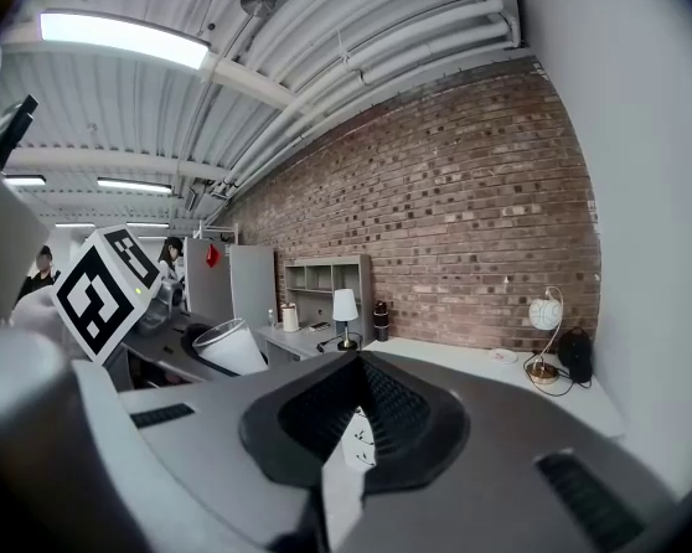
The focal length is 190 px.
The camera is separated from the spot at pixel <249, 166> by 193.4 cm.
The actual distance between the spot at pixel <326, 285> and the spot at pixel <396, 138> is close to 124.9 cm.
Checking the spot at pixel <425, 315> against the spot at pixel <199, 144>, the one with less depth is the spot at pixel <425, 315>.
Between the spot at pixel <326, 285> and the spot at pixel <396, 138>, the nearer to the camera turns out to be the spot at pixel <396, 138>.
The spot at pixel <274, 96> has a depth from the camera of 106.0 cm.
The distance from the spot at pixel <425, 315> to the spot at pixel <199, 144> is 313.6 cm.
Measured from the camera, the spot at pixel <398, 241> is 114.8 cm away.
